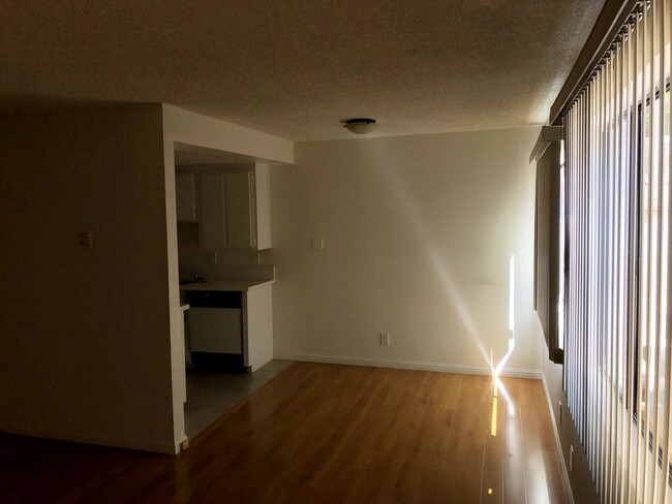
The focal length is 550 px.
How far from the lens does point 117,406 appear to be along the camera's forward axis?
147 inches

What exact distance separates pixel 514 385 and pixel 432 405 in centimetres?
92

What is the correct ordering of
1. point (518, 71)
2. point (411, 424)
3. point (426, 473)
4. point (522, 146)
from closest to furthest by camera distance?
point (518, 71) < point (426, 473) < point (411, 424) < point (522, 146)

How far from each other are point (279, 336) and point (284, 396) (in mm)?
1151

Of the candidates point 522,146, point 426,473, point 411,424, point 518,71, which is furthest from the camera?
point 522,146

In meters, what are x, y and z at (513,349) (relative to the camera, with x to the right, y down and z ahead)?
(1.64, 0.90, 5.05)

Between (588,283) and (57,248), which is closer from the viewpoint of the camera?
(588,283)

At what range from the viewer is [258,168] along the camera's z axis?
5441mm

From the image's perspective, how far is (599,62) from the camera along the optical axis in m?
1.86

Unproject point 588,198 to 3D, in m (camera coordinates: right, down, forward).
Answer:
(0.95, -0.20, 2.06)

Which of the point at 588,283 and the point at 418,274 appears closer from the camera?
the point at 588,283

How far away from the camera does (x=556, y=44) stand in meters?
2.32

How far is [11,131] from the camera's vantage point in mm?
3799

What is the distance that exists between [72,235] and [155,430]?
1.43 meters

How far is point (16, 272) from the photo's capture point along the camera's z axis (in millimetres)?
3900

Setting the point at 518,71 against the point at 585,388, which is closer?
the point at 585,388

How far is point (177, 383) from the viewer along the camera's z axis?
12.0 feet

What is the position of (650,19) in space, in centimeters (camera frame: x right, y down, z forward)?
(74, -55, 129)

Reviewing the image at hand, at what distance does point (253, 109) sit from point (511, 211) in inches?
100

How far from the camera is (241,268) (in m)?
5.78

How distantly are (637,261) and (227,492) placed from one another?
2.56 m

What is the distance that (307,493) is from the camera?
3.09m

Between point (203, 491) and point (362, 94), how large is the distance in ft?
8.11
